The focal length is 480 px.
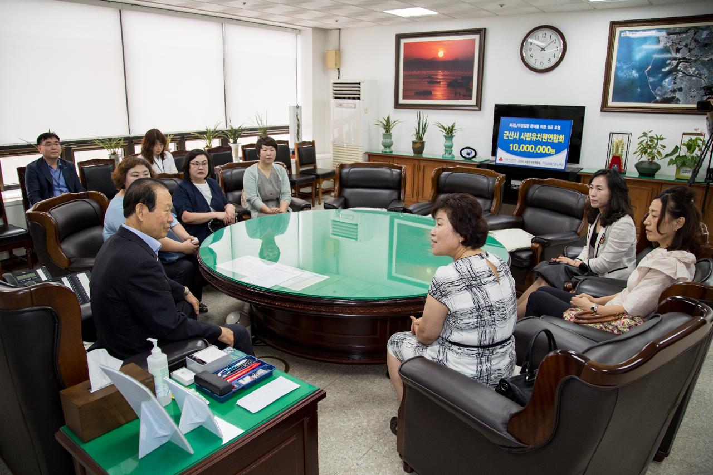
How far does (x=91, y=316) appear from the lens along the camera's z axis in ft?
7.16

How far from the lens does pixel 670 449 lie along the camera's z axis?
2184mm

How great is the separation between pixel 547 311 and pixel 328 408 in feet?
4.27

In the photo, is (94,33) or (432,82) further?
(432,82)

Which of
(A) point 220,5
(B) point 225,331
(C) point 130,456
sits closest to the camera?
(C) point 130,456

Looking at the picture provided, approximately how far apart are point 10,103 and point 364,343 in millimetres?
4811

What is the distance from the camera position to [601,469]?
1.49 meters

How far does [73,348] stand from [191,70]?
6163 mm

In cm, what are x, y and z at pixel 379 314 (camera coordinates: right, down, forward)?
(12, 39, 242)

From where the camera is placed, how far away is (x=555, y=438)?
1.37 metres

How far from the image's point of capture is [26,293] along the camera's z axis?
4.63ft

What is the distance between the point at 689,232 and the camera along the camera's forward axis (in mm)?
2176

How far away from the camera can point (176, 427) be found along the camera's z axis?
4.09 ft

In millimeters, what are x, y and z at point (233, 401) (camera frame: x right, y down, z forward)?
(-389, 519, 1526)

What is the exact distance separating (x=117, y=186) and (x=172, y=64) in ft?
13.5

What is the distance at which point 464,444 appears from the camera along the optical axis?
5.59 ft

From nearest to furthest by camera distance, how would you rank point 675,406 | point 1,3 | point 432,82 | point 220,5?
point 675,406, point 1,3, point 220,5, point 432,82

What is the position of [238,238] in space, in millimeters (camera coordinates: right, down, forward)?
(-813, 4, 3324)

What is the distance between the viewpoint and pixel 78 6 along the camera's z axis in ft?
18.2

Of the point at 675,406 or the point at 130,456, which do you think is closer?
the point at 130,456

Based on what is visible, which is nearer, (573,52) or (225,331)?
(225,331)

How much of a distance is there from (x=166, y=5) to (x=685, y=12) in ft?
19.7

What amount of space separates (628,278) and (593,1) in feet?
12.7
